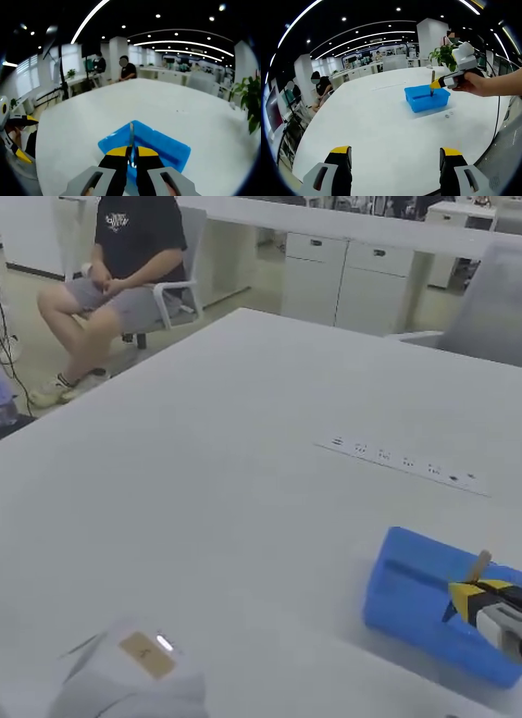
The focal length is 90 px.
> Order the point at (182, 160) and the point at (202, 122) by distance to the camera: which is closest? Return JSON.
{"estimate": "point at (182, 160)"}
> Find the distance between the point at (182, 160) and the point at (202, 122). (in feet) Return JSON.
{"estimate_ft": 0.8}
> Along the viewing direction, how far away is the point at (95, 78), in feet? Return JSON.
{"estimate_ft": 6.8}
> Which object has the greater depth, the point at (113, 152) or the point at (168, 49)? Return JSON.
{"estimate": "point at (168, 49)"}
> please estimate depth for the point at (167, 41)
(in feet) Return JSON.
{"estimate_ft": 10.5}
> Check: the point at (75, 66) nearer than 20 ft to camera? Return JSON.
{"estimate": true}
